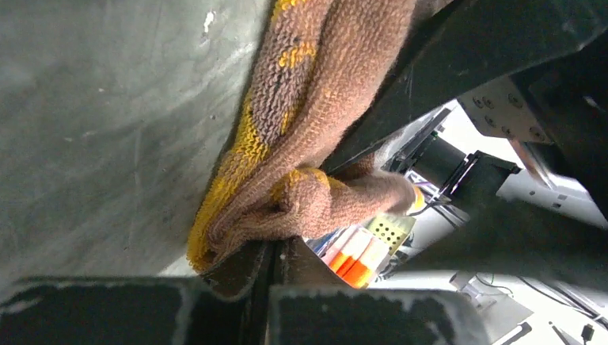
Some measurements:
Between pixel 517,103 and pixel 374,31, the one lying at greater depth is pixel 517,103.
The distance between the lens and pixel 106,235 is 8.3 cm.
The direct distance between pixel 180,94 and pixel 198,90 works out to 0.5 cm.
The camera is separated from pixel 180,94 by 7.4 cm.
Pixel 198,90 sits 7.8 cm from the camera.
